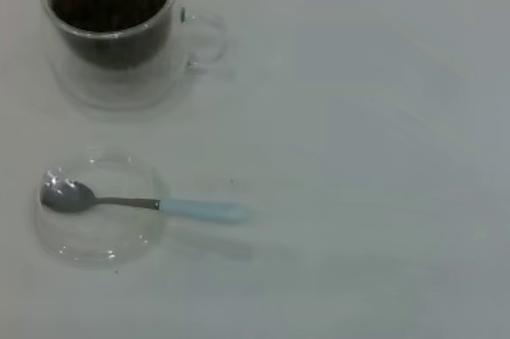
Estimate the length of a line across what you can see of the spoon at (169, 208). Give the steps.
Real size: about 13.4 cm
Endpoints: (41, 192), (247, 218)
Apparent size = sqrt((247 - 41)^2 + (218 - 192)^2) = 208 px
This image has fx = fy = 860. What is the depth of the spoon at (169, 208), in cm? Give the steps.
Depth = focal length * real size / apparent size = 860 * 13.4 / 208 = 55.4 cm
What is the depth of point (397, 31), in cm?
66.0
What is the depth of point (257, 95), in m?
0.623
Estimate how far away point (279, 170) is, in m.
0.587
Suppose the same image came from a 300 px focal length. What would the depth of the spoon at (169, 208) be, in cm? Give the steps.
Depth = focal length * real size / apparent size = 300 * 13.4 / 208 = 19.3 cm
